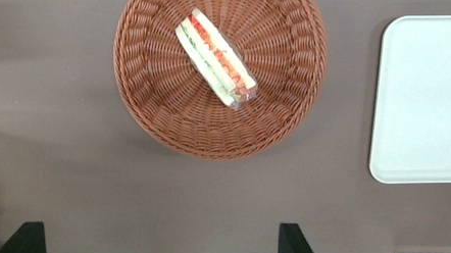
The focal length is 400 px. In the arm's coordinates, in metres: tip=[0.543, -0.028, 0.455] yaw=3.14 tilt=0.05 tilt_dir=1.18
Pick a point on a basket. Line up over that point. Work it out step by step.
Basket: at (152, 98)
Spot straight below the gripper: (190, 74)
Offset right in the image ≈ -0.057 m
Offset up in the image ≈ -0.034 m
Image right, in the arm's axes = (cos(yaw), sin(yaw)) = (cos(3.14), sin(3.14)) = (-1.000, 0.002)
Image up, in the arm's axes = (-sin(yaw), cos(yaw)) = (-0.002, -1.000)
Move = offset right × image right + offset up × image up = -0.057 × (-1.000, 0.002) + (-0.034) × (-0.002, -1.000) = (0.057, 0.034) m
Goal = tip + move = (0.543, -0.028) + (0.057, 0.034) = (0.600, 0.006) m
Distance to move = √(0.057² + 0.034²) = 0.066 m
Lined up to begin with (within 0.02 m)? 0.066 ≥ 0.02, so no
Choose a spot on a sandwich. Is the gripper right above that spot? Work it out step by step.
Sandwich: at (214, 56)
Spot straight below the gripper: (190, 74)
Offset right in the image ≈ 0.033 m
Offset up in the image ≈ 0.037 m
Image right, in the arm's axes = (cos(yaw), sin(yaw)) = (cos(3.14), sin(3.14)) = (-1.000, 0.002)
Image up, in the arm's axes = (-sin(yaw), cos(yaw)) = (-0.002, -1.000)
Move = offset right × image right + offset up × image up = 0.033 × (-1.000, 0.002) + 0.037 × (-0.002, -1.000) = (-0.033, -0.037) m
Goal = tip + move = (0.543, -0.028) + (-0.033, -0.037) = (0.510, -0.065) m
Distance to move = √((-0.033)² + (-0.037)²) = 0.050 m
Lined up (within 0.02 m)? 0.050 ≥ 0.02, so no
